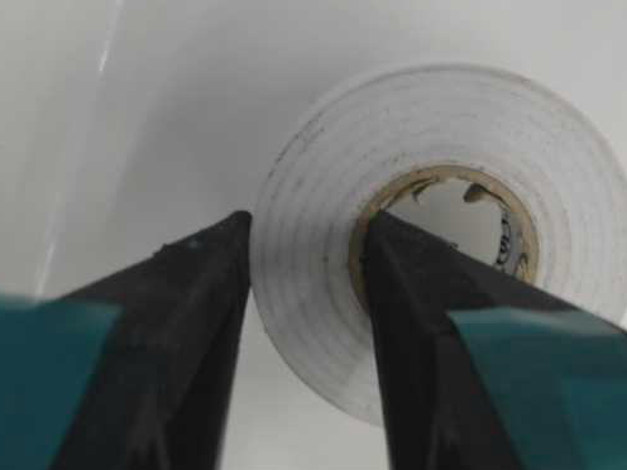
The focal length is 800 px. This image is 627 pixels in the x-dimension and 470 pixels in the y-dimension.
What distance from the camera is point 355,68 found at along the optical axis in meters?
0.186

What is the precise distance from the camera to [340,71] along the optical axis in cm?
18.5

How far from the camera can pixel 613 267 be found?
0.505ft

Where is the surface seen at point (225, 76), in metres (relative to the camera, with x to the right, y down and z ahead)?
(-0.020, -0.037, 0.186)

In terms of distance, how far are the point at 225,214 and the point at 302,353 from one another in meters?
0.049

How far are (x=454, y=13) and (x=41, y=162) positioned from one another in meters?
0.101

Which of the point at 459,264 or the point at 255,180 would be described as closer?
the point at 459,264

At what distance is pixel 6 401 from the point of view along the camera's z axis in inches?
3.53

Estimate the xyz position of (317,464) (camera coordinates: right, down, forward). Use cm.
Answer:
(0.1, 5.7, 20.2)

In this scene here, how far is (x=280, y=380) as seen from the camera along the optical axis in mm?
198

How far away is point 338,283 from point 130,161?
0.065 m

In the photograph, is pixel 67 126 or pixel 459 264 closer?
pixel 459 264

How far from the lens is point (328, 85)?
0.186 m

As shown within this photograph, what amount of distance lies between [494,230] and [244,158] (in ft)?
0.212

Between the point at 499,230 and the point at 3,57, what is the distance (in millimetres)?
107

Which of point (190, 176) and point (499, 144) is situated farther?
point (190, 176)

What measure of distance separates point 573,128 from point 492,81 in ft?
0.058

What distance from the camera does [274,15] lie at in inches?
7.22

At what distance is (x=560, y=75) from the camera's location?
0.610 feet

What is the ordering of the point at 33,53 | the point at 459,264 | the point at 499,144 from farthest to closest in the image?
the point at 33,53 > the point at 499,144 > the point at 459,264

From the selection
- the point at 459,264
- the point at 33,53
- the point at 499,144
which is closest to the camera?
the point at 459,264

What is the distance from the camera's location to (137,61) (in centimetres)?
18.5

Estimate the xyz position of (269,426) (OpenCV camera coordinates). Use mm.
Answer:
(-11, 47, 200)
